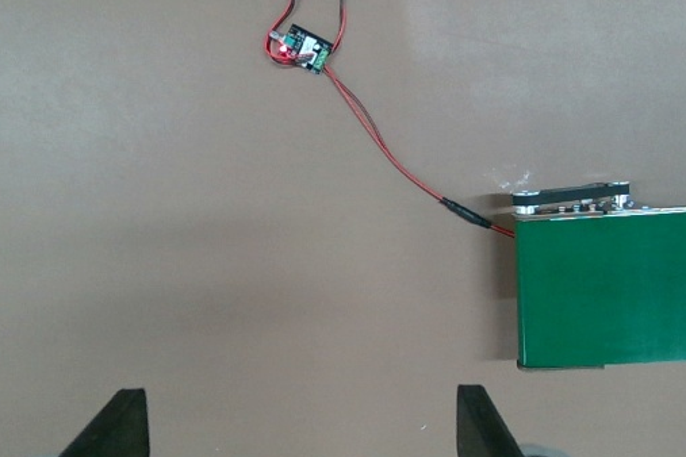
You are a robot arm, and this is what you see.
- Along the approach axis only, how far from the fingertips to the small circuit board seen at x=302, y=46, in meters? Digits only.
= 0.402
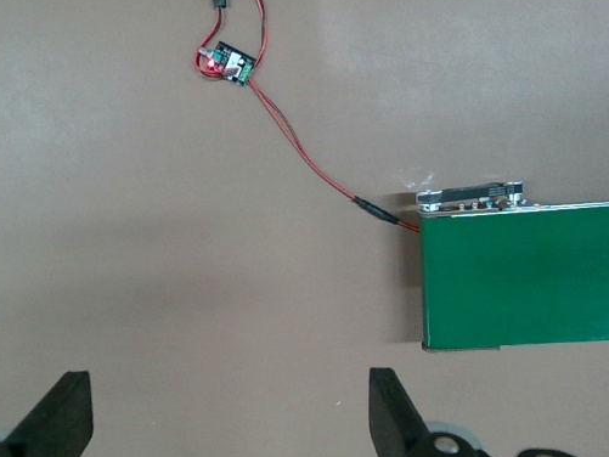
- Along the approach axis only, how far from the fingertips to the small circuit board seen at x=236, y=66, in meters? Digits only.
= 0.402
